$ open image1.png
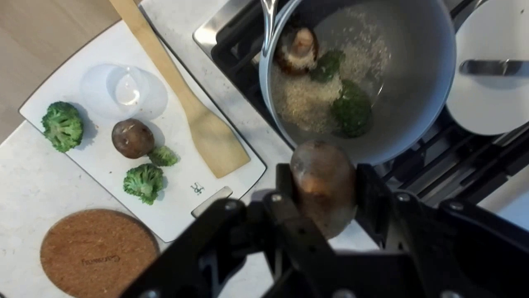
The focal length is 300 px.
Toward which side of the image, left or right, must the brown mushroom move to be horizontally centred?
right
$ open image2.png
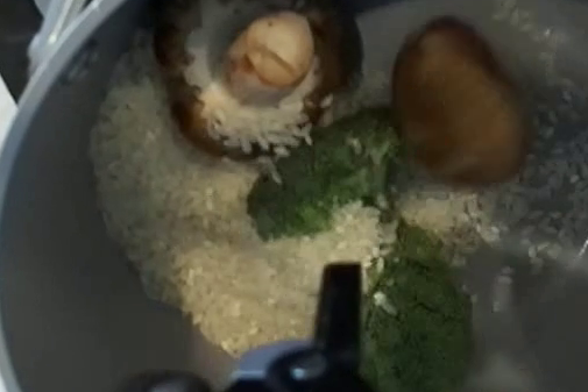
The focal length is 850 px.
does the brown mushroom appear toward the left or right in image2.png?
right
